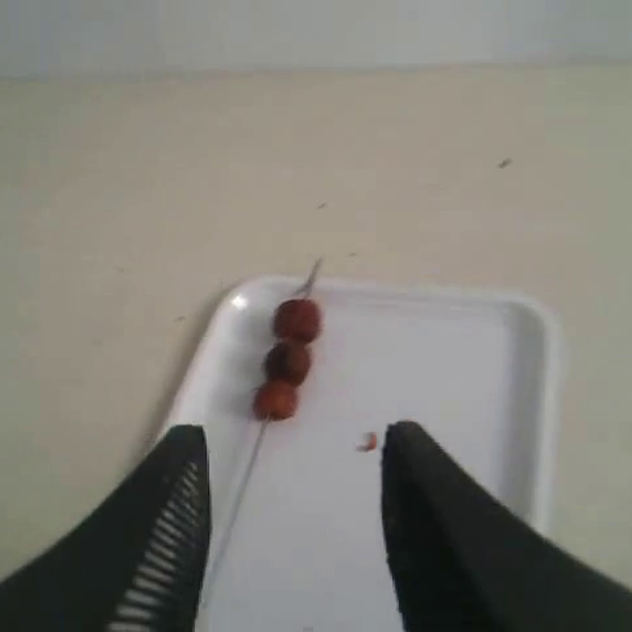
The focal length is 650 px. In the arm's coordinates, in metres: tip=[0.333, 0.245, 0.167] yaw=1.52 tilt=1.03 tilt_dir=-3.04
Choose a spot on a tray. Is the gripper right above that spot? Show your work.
Tray: pixel (454, 361)
Spot straight below the gripper: below the picture
Error right in the picture ≈ 0.044 m
Error up in the picture ≈ 0.133 m
Picture right, in the arm's axes = (cos(yaw), sin(yaw)) = (cos(1.52), sin(1.52)) = (0.051, 0.999)
Picture up, in the arm's axes = (-sin(yaw), cos(yaw)) = (-0.999, 0.051)
Move = error right × picture right + error up × picture up = 0.044 × (0.051, 0.999) + 0.133 × (-0.999, 0.051) = (-0.131, 0.051) m
Target = tip + move = (0.333, 0.245) + (-0.131, 0.051) = (0.202, 0.296) m
Distance to move = √((-0.131)² + 0.051²) = 0.141 m
Lined up (within 0.02 m)? 0.141 ≥ 0.02, so no
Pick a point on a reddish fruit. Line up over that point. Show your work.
Reddish fruit: pixel (296, 316)
Spot straight below the gripper: below the picture
Error right in the picture ≈ -0.037 m
Error up in the picture ≈ 0.160 m
Picture right, in the arm's axes = (cos(yaw), sin(yaw)) = (cos(1.52), sin(1.52)) = (0.051, 0.999)
Picture up, in the arm's axes = (-sin(yaw), cos(yaw)) = (-0.999, 0.051)
Move = error right × picture right + error up × picture up = -0.037 × (0.051, 0.999) + 0.160 × (-0.999, 0.051) = (-0.162, -0.029) m
Target = tip + move = (0.333, 0.245) + (-0.162, -0.029) = (0.171, 0.216) m
Distance to move = √((-0.162)² + (-0.029)²) = 0.165 m
Lined up already (within 0.02 m)? 0.165 ≥ 0.02, so no
